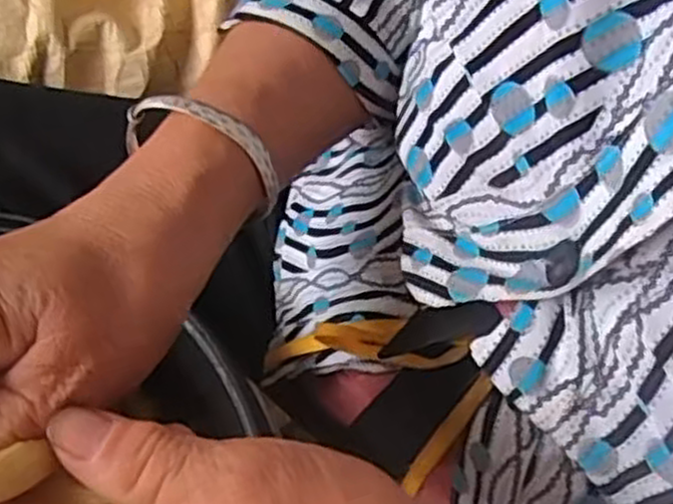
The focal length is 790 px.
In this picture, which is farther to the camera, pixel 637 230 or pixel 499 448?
pixel 499 448

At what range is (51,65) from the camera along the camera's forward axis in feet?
1.76

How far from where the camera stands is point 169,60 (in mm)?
560

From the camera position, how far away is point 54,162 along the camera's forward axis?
0.43 meters

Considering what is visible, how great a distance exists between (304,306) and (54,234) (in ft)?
0.61

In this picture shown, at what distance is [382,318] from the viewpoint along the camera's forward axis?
1.137ft

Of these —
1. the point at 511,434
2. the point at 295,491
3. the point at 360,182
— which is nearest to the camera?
the point at 295,491

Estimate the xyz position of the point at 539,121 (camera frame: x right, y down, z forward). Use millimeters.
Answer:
(58, -39, 239)

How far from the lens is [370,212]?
372 mm

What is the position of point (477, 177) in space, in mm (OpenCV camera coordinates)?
(45, -25, 269)

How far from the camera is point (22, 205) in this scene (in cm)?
42.4

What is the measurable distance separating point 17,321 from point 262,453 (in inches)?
2.98

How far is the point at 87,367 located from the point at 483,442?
167 mm

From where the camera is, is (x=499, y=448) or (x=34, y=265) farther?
(x=499, y=448)

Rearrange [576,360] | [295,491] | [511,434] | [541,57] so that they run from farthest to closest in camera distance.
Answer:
[511,434]
[576,360]
[541,57]
[295,491]

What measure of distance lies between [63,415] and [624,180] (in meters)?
0.16

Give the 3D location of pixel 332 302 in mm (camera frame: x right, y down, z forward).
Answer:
(-3, 23, 379)

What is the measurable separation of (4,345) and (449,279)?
14.4 centimetres

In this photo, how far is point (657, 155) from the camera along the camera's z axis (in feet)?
0.68

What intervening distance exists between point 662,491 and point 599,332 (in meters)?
0.05

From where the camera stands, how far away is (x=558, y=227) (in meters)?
0.25

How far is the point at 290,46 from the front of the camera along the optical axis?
0.978 ft

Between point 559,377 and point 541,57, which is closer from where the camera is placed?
point 541,57
